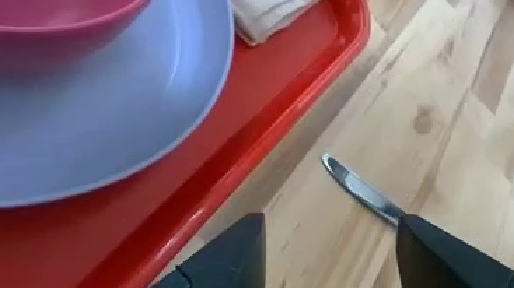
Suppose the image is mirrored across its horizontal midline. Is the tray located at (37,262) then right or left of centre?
left
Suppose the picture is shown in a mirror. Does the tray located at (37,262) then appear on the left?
no
